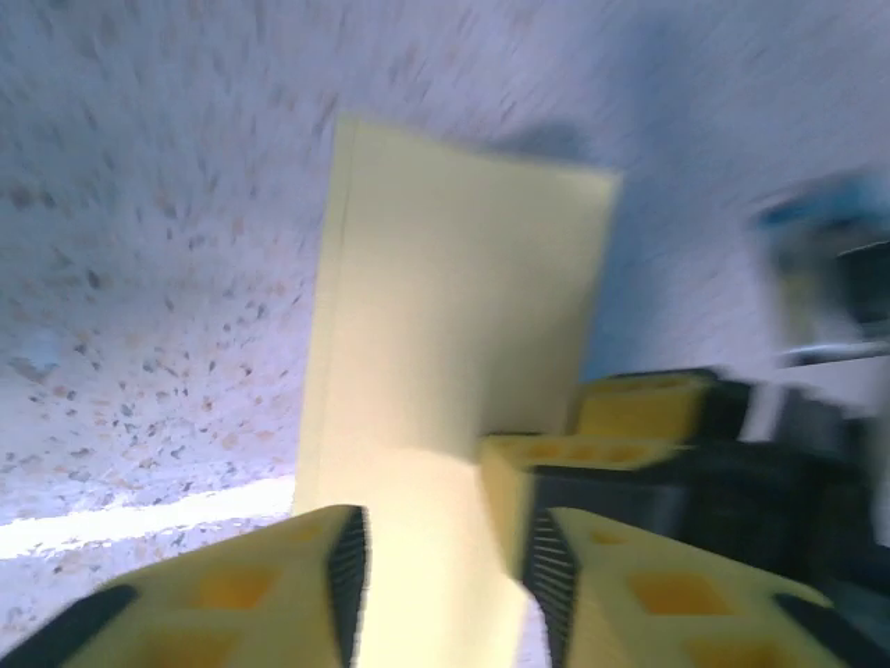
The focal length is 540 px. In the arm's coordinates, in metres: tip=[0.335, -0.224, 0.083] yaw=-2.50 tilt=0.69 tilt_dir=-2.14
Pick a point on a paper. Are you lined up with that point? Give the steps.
Paper: pixel (445, 306)
Where the gripper would land, going straight down: (296, 409)
Error right in the image ≈ 0.049 m
Error up in the image ≈ 0.023 m
Image right, in the arm's axes = (cos(yaw), sin(yaw)) = (cos(-2.50), sin(-2.50)) = (-0.801, -0.598)
Image up, in the arm's axes = (-sin(yaw), cos(yaw)) = (0.598, -0.801)
Move = error right × image right + error up × image up = 0.049 × (-0.801, -0.598) + 0.023 × (0.598, -0.801) = (-0.025, -0.048) m
Goal = tip + move = (0.335, -0.224) + (-0.025, -0.048) = (0.310, -0.272) m
Distance to move = √((-0.025)² + (-0.048)²) = 0.054 m
Lined up (within 0.02 m)? 0.054 ≥ 0.02, so no
